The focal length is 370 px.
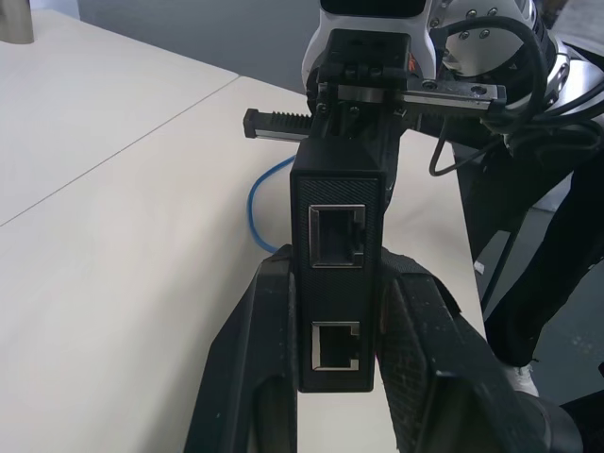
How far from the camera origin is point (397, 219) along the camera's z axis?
1.323 ft

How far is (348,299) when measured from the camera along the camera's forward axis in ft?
0.271

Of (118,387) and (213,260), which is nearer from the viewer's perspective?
(118,387)

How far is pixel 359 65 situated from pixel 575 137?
9.08 inches

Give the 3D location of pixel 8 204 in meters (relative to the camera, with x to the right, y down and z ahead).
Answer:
(-0.227, -0.019, 0.280)

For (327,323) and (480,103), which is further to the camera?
(480,103)

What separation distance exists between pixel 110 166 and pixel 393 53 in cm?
29.9

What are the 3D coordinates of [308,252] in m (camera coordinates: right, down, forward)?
(0.001, 0.005, 0.081)

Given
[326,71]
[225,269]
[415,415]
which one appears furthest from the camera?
[225,269]

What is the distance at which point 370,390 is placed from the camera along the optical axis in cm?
8.7

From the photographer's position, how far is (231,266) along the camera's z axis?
0.289 m

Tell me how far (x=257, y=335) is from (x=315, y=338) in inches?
1.02

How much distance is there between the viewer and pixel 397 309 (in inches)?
2.80

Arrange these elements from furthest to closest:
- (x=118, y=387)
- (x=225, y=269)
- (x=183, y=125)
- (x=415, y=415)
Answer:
(x=183, y=125)
(x=225, y=269)
(x=118, y=387)
(x=415, y=415)

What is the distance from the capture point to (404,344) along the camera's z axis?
66 millimetres

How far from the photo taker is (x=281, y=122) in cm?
18.0

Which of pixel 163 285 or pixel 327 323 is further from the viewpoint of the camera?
pixel 163 285

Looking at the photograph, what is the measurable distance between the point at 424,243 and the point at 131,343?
283mm

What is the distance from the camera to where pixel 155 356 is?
21.9 centimetres

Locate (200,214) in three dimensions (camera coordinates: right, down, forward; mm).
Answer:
(-91, -12, 326)

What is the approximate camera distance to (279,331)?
6.4 cm

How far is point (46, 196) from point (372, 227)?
31.3 cm

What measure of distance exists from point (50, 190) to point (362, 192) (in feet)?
1.039
